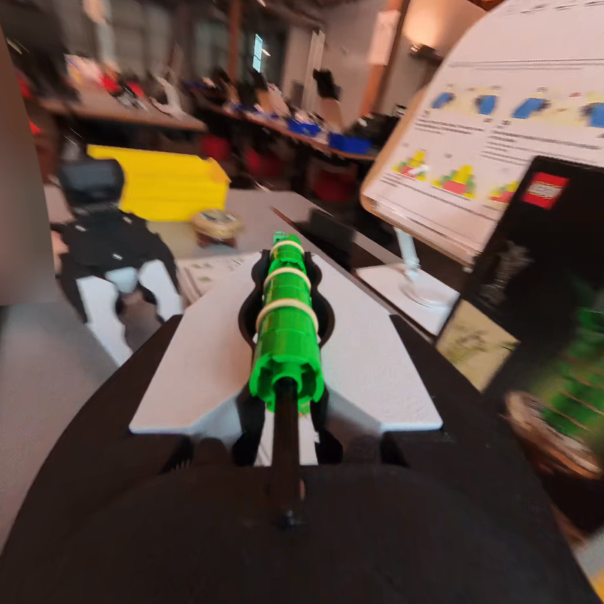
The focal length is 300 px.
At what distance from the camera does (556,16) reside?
0.37 meters

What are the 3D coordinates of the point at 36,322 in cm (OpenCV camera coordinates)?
(-30.8, 2.2, 34.2)

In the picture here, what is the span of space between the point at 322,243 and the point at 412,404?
638 mm

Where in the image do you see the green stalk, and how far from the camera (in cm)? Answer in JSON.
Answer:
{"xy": [287, 310], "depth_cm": 8.1}

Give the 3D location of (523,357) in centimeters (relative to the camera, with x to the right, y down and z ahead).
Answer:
(19.2, 4.6, 27.4)

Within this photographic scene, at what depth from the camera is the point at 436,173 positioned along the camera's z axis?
0.45 metres

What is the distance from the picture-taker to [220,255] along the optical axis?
556 mm

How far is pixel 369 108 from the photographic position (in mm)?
3311

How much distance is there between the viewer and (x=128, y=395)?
71 mm

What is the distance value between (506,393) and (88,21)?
23.554 ft

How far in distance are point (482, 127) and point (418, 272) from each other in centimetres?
29.0

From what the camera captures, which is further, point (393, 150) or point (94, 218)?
point (393, 150)

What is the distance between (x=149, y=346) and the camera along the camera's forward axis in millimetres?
83

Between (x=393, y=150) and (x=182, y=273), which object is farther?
(x=393, y=150)

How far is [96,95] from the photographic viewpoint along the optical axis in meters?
1.85

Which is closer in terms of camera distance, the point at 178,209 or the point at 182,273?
the point at 182,273

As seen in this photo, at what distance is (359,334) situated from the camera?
0.09 metres

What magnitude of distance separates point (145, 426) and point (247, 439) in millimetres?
233
